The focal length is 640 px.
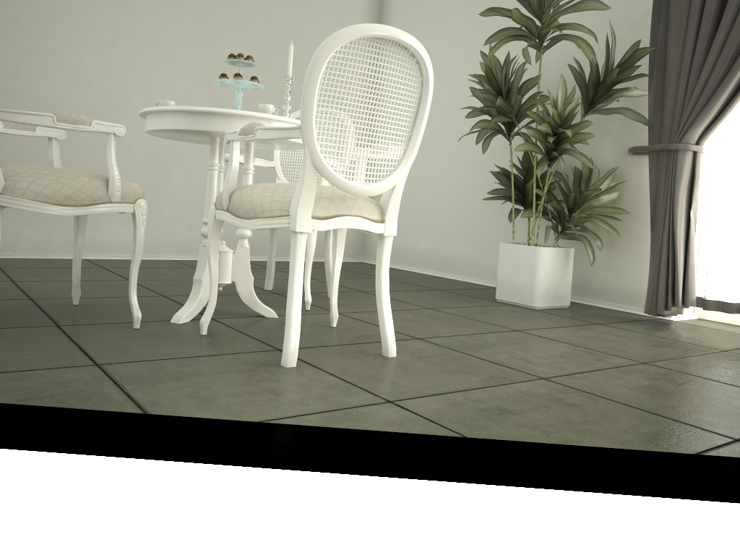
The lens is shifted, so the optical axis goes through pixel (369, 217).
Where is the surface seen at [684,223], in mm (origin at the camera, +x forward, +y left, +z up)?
(3254, -1605, -33)

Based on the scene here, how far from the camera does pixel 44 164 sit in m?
4.38

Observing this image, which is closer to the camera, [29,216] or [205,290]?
[205,290]

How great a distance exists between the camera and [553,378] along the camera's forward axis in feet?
6.70

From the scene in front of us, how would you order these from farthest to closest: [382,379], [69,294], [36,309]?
[69,294]
[36,309]
[382,379]

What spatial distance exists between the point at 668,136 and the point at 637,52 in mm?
484

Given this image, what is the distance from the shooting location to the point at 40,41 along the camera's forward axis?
433 cm

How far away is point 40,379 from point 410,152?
1.27 m

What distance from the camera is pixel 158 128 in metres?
2.45

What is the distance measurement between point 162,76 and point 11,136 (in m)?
1.13

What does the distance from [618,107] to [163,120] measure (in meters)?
2.76

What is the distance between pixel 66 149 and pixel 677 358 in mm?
3994

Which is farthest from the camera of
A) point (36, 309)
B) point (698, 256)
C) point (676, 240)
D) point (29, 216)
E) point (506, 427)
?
point (29, 216)

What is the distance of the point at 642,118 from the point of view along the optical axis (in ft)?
11.6

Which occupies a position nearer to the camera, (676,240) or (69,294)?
(69,294)

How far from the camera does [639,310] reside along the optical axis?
373 cm

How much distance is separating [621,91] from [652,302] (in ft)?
3.93

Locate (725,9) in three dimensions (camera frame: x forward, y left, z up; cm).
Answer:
(312, -174, 102)

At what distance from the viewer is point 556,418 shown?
5.32ft

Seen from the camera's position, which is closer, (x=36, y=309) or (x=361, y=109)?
(x=361, y=109)

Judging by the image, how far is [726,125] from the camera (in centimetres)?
330

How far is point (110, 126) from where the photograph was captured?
7.25 ft

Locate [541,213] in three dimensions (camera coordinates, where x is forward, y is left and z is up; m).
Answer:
(3.75, -1.01, 0.02)
